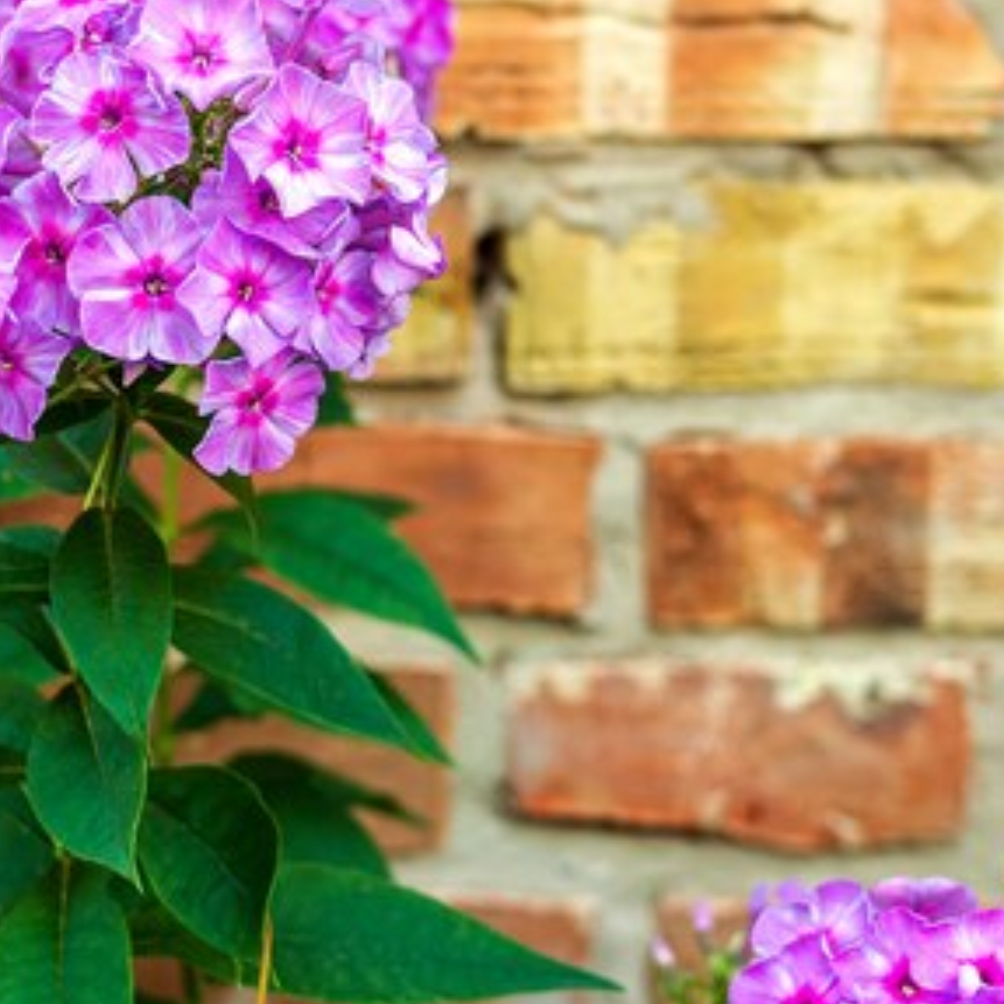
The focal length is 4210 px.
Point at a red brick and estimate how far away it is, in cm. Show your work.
Position in the image: (718, 36)
Endpoints: (460, 29), (991, 43)
Apparent span = sqrt((991 - 460)**2 + (43 - 29)**2) = 531 px
True span ~ 17.2 cm
Depth = focal length * true span / apparent span = 4210 * 17.2 / 531 = 136.4 cm
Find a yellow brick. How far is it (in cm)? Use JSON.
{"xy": [872, 288], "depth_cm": 138.2}
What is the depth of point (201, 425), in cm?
104.6
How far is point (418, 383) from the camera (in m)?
1.37
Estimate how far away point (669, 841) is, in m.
1.40
